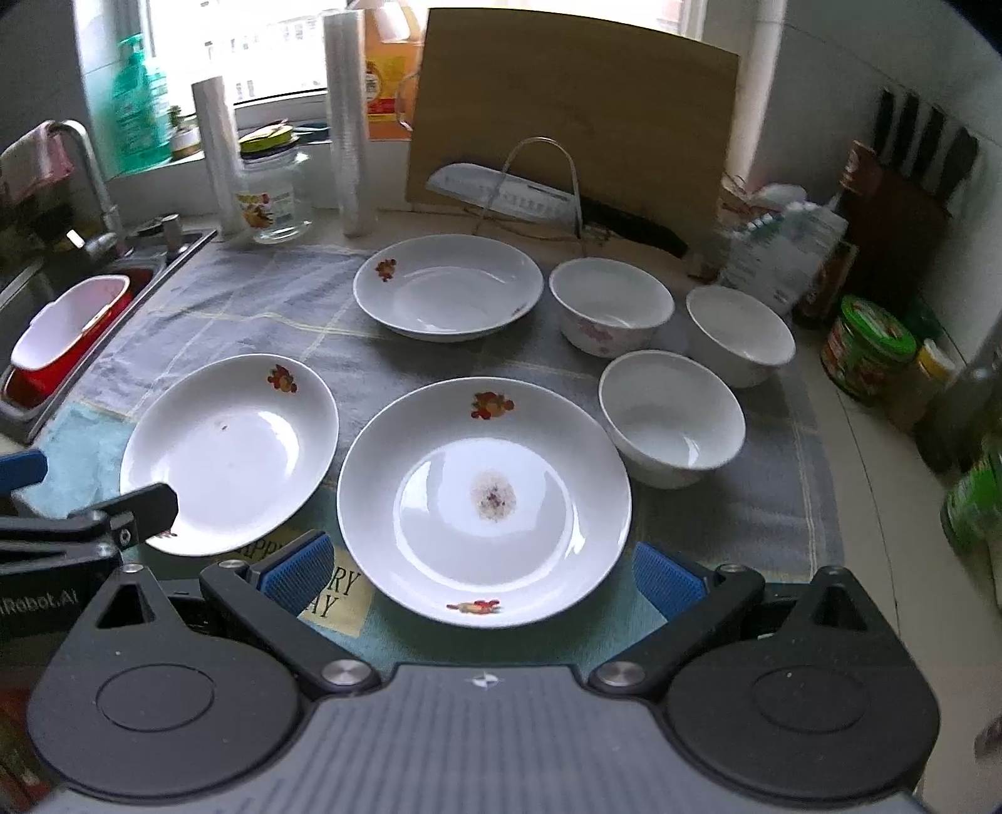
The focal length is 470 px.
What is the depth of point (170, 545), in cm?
24.7
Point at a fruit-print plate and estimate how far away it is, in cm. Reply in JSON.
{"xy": [485, 504], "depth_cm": 30.0}
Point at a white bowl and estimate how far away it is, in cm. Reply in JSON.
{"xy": [676, 422], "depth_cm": 34.2}
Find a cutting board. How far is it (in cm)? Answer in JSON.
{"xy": [638, 103], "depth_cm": 38.9}
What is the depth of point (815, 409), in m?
0.379
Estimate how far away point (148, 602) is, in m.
0.062
